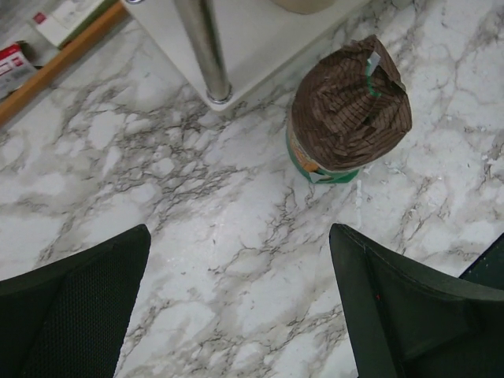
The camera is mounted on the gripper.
Operator: Left or right: which way must the jaws travel to line up with the marble at (118, 149)?
a) right
b) left
Robot: b
Operator: Forward gap along the gripper's pointing direction between gripper tips and the marble at (118, 149)?
a) 13.3 centimetres
b) 22.5 centimetres
Robot: b
